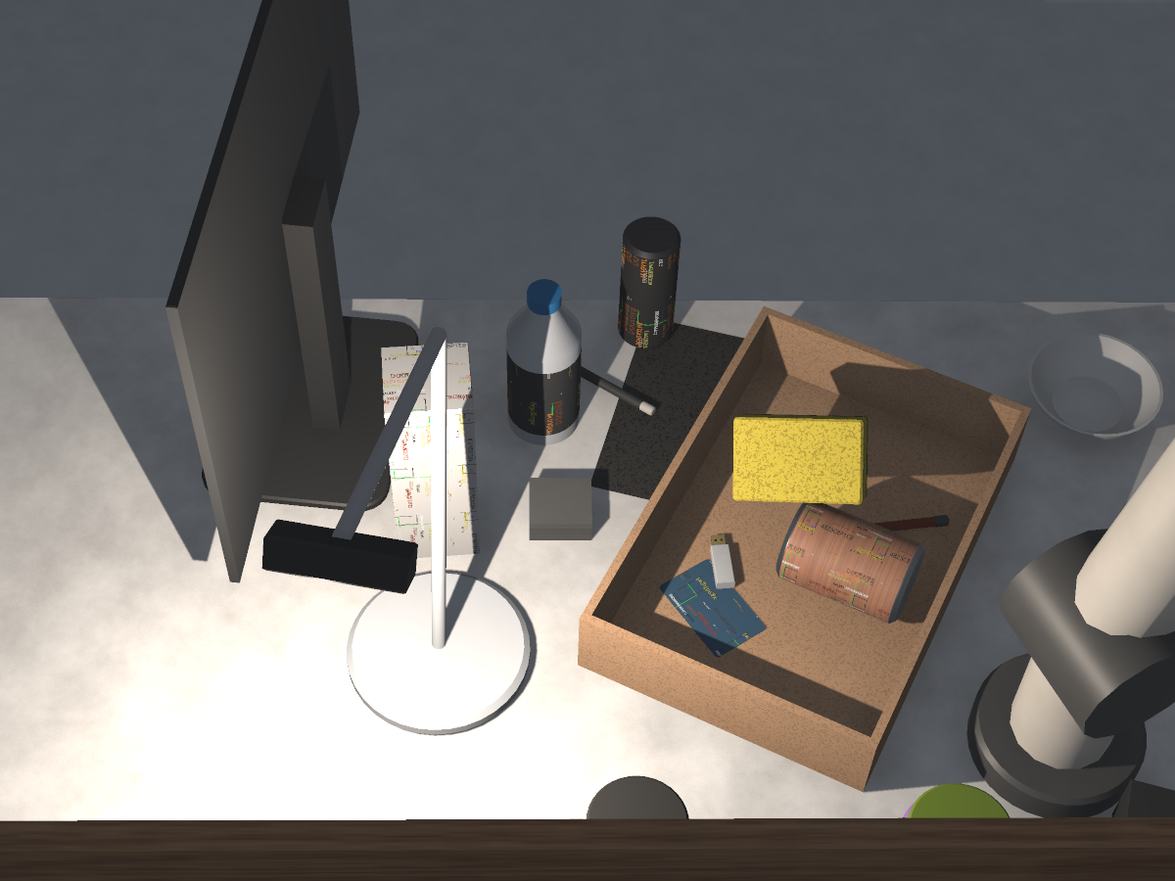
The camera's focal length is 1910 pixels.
**depth of the plug at pixel column 722, row 562**
Along the camera's viewing axis, the plug at pixel column 722, row 562 is 167 cm out.

**From the box at pixel column 417, row 453, how far is the bowl at pixel column 1095, row 385?**
As the crow flies, the box at pixel column 417, row 453 to the bowl at pixel column 1095, row 385 is 67 cm.

**The bowl at pixel column 1095, row 385 vs the box at pixel column 417, row 453: how much deeper into the scene is the first?**
The extra depth of the bowl at pixel column 1095, row 385 over the box at pixel column 417, row 453 is 25 cm.

**how far is the card at pixel column 712, row 609 from pixel column 855, row 437 in real life**
The distance from pixel column 855, row 437 to the card at pixel column 712, row 609 is 20 cm.

